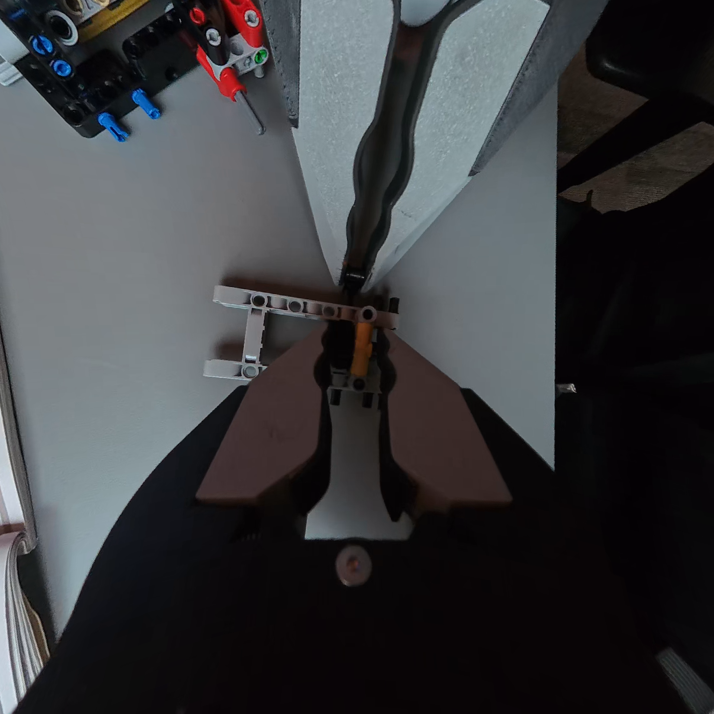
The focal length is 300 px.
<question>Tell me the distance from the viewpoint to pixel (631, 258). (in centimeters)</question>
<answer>approx. 22.7 cm</answer>
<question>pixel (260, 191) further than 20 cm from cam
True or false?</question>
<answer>false</answer>
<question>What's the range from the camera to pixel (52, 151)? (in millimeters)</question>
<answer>approx. 118 mm</answer>
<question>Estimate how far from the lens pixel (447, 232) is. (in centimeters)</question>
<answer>approx. 16.8 cm</answer>
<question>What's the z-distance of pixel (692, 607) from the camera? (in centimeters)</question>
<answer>approx. 18.8 cm</answer>
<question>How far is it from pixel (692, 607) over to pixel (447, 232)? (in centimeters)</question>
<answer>approx. 27.9 cm</answer>
